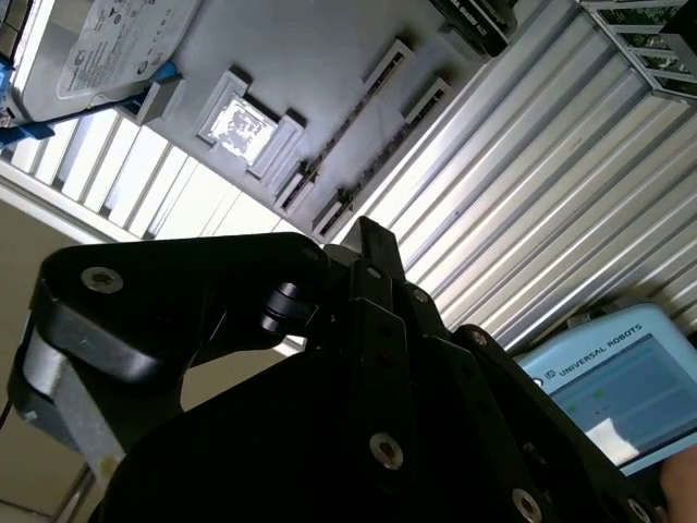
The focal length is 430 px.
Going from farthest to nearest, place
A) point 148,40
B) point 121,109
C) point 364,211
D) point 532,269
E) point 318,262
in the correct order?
point 532,269 → point 364,211 → point 121,109 → point 148,40 → point 318,262

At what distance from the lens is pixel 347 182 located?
0.336 metres

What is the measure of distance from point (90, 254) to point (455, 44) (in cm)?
27.8

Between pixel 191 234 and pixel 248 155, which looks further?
pixel 191 234

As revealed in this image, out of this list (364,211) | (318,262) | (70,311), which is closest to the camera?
(70,311)

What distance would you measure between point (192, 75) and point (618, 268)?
38.3cm

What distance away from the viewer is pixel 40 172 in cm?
34.2

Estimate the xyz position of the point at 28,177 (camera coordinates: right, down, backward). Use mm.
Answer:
(-257, -67, -344)

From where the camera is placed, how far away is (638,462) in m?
0.447

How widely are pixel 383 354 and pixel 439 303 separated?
0.327 m

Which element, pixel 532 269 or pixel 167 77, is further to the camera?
pixel 532 269

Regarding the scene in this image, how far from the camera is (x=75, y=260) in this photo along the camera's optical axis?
7.8 cm

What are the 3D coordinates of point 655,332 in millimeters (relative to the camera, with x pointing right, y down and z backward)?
(267, 63, -370)

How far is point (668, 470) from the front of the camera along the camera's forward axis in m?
0.491

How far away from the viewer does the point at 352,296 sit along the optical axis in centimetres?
10.3

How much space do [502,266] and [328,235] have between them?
6.30 inches

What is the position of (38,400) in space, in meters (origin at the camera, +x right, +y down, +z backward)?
(-0.058, 0.026, -0.080)

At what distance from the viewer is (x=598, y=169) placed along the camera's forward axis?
33.6 centimetres

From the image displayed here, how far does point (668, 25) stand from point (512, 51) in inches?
4.84

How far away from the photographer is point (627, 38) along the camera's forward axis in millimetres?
264

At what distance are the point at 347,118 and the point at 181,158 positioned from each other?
134mm

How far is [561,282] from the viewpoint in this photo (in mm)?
388

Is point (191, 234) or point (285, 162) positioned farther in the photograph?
point (191, 234)
